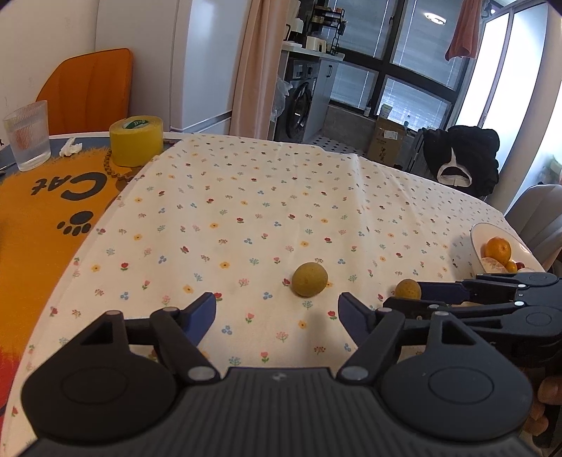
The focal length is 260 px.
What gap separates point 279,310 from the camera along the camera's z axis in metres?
0.187

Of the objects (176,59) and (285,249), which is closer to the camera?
(285,249)

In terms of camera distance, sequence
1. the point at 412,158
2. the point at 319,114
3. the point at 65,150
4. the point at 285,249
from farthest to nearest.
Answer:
the point at 319,114 > the point at 412,158 > the point at 65,150 > the point at 285,249

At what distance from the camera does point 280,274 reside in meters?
0.213

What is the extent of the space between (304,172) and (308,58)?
5.024 ft

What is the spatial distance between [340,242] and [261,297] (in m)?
0.108

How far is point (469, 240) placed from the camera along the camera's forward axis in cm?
32.0

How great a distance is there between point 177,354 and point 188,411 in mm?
24

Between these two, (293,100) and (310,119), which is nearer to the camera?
(293,100)

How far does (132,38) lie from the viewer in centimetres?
59.8

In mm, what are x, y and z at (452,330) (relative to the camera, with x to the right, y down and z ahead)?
(64, 35, 76)

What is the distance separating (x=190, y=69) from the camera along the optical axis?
66.8 cm

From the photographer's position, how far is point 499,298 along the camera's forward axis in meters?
0.146

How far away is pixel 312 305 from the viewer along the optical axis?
19.6 cm

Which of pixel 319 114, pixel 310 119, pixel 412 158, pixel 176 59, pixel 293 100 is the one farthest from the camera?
pixel 319 114

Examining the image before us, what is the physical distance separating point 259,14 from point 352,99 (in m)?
1.945

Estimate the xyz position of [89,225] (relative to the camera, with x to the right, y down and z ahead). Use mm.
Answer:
(-191, -10, 214)

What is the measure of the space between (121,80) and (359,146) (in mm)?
2383

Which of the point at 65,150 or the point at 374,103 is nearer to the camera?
the point at 65,150

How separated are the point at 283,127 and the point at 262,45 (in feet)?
2.374

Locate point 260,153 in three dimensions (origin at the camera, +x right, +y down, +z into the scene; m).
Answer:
(-0.028, -0.122, 0.380)

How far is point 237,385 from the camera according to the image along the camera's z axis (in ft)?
0.179

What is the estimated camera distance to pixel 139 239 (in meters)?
0.203
